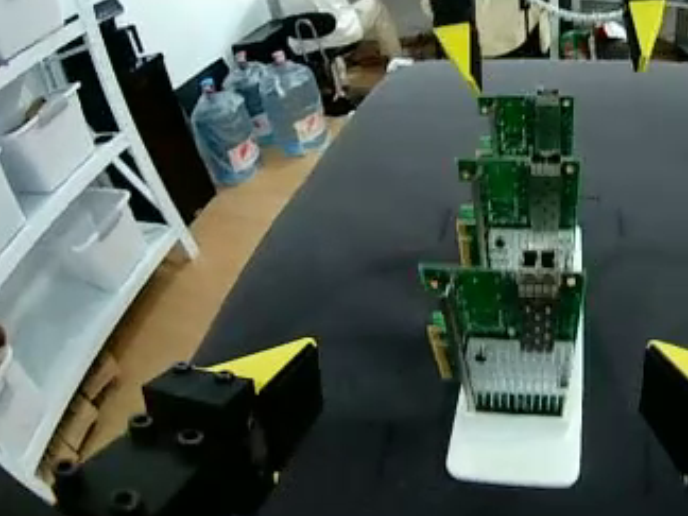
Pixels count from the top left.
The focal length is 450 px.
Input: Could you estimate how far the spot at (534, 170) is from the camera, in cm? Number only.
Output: 20.0
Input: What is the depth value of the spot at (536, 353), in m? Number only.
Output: 0.184
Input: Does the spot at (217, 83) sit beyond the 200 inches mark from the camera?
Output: No
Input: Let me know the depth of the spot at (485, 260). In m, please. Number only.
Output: 0.251
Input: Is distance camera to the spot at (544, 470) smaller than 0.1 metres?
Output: No
